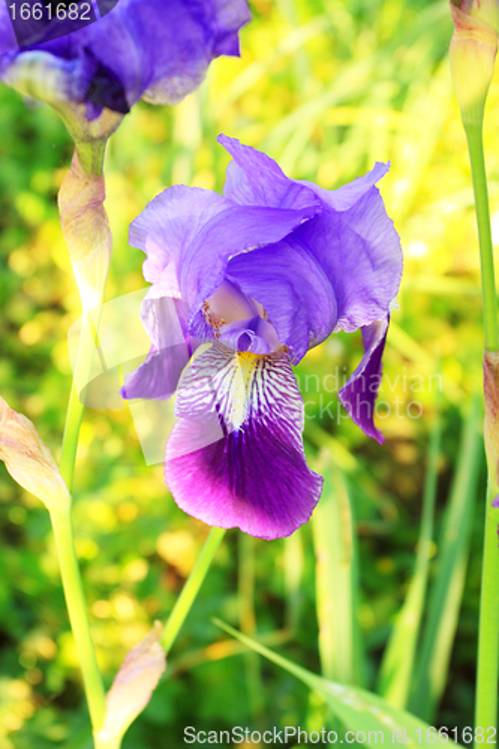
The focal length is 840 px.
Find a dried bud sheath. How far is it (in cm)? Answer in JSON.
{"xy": [86, 231], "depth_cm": 22.3}
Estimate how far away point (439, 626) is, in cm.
36.4
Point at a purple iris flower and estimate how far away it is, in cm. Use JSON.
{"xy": [258, 328], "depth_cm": 23.4}
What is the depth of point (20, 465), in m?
0.226
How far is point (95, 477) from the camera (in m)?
0.473
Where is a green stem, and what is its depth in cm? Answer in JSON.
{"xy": [78, 614], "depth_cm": 23.3}
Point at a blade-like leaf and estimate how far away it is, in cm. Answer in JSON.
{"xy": [448, 574], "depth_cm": 36.5}
